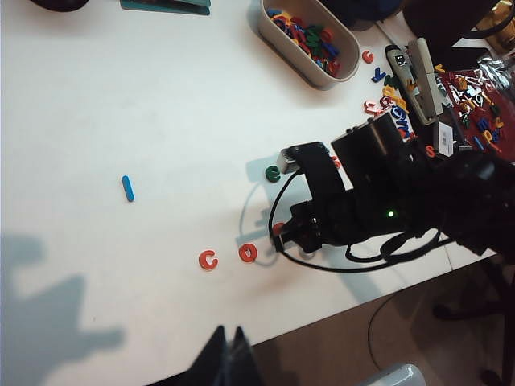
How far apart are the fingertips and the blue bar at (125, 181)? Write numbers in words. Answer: thirty-eight centimetres
